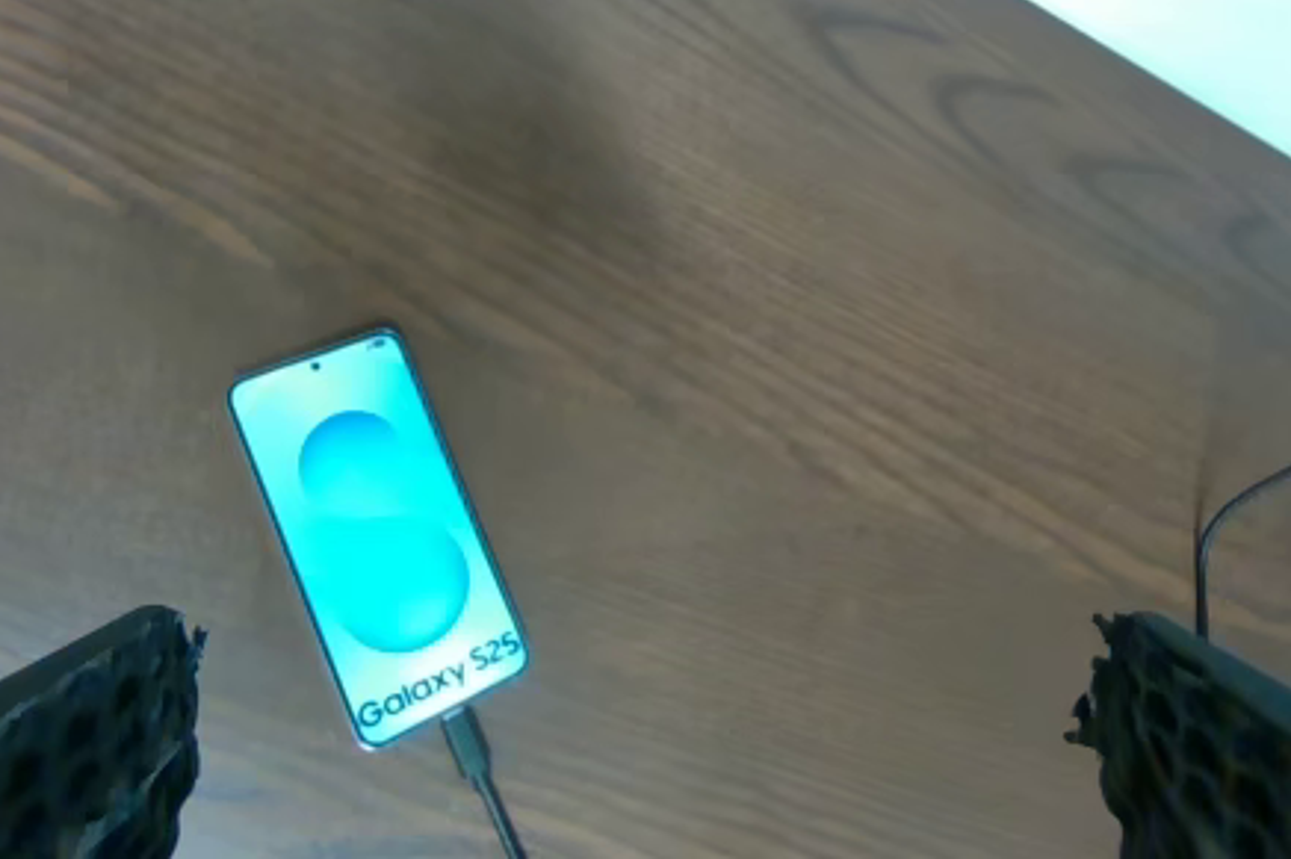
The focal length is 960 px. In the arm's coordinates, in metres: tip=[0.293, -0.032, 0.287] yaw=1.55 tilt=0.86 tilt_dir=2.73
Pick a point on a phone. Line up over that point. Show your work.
Phone: pixel (355, 473)
Going straight down, the gripper lands at: (309, 649)
Gap right in the image ≈ 0.009 m
Gap up in the image ≈ 0.063 m
Image right, in the arm's axes = (cos(yaw), sin(yaw)) = (cos(1.55), sin(1.55)) = (0.021, 1.000)
Image up, in the arm's axes = (-sin(yaw), cos(yaw)) = (-1.000, 0.021)
Move = gap right × image right + gap up × image up = 0.009 × (0.021, 1.000) + 0.063 × (-1.000, 0.021) = (-0.063, 0.010) m
New position = tip + move = (0.293, -0.032) + (-0.063, 0.010) = (0.230, -0.022) m
Distance to move = √((-0.063)² + 0.010²) = 0.064 m
Lined up already (within 0.02 m)? 0.064 ≥ 0.02, so no
